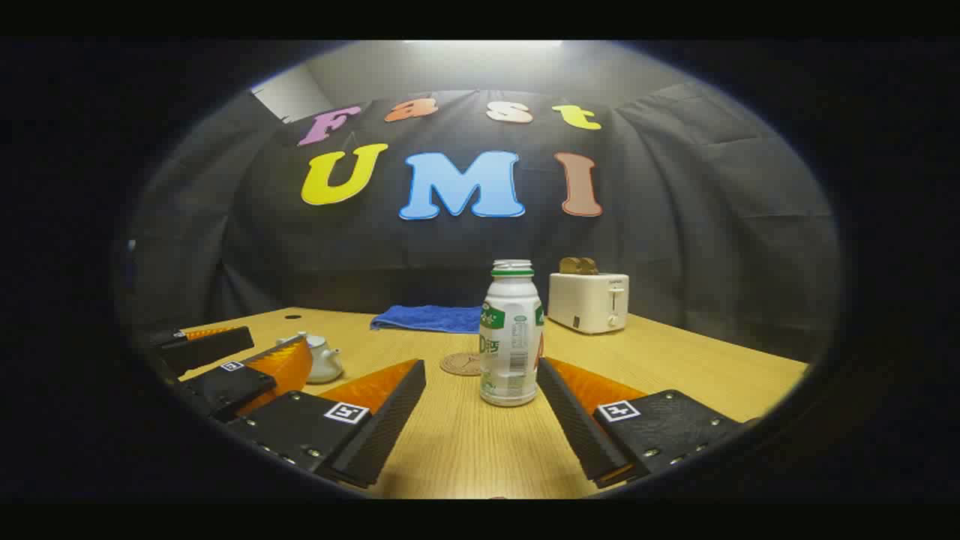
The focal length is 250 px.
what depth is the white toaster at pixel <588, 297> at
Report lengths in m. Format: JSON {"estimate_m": 0.450}
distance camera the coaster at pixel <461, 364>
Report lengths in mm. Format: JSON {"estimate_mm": 342}
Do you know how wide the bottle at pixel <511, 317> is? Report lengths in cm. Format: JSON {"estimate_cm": 5.5}
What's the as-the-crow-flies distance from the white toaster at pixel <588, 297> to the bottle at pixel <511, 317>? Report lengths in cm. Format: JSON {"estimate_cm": 31.7}
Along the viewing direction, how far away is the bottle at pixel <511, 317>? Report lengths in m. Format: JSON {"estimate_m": 0.200}
